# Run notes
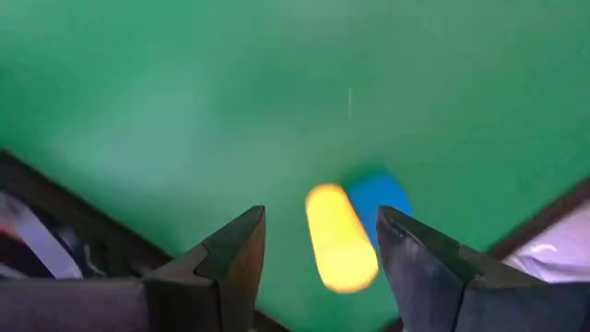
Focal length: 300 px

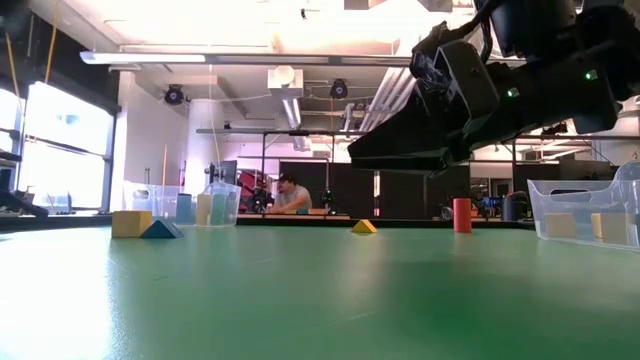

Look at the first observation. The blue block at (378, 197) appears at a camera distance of one hundred eighty-two millimetres.
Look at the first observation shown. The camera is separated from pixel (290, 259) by two hundred twenty-three millimetres.
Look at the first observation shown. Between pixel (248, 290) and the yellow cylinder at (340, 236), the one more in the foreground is pixel (248, 290).
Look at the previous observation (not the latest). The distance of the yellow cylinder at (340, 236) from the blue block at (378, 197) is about forty-six millimetres.
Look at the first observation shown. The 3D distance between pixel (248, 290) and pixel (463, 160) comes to one hundred seventy-eight millimetres.
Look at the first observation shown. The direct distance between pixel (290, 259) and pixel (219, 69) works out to one hundred forty-one millimetres.
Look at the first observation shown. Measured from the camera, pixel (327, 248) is one hundred forty-six millimetres away.
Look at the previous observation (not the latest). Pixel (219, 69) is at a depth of one hundred sixty-seven millimetres.
